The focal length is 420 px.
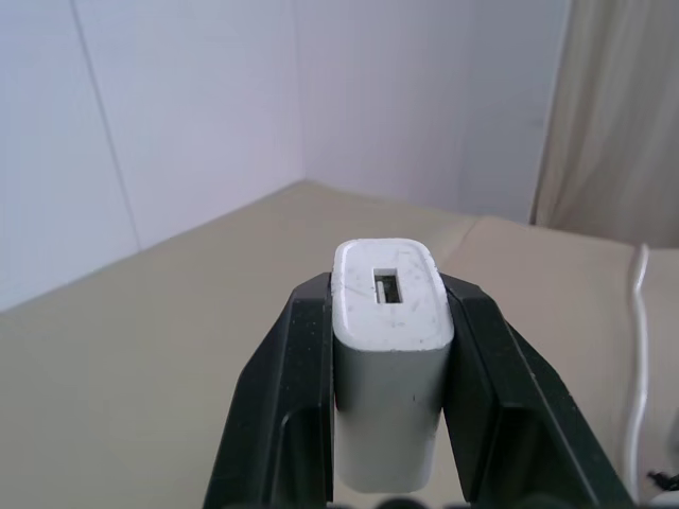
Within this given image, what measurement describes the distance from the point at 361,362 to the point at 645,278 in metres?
0.610

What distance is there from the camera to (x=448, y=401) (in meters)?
0.076

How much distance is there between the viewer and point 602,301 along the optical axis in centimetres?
49.5

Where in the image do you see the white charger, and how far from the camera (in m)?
[389,351], 0.070 m

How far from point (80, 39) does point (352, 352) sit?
2.095ft

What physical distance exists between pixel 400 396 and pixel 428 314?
1.5 cm

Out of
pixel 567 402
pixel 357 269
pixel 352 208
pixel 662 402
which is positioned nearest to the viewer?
pixel 567 402

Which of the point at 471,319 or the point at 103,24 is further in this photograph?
the point at 103,24

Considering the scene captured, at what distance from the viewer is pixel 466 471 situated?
6.8 cm

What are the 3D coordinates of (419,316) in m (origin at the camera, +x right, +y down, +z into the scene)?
(0.014, 0.011, 0.076)

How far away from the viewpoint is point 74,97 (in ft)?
1.767

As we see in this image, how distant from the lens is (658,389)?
0.369m

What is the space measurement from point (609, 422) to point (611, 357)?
0.297ft

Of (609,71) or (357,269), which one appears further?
(609,71)

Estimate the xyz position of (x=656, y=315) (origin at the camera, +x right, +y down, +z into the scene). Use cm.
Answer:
(35.6, 6.8, 46.5)

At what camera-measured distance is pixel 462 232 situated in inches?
27.71

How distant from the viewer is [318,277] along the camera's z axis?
0.090m

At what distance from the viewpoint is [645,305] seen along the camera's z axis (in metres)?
0.482
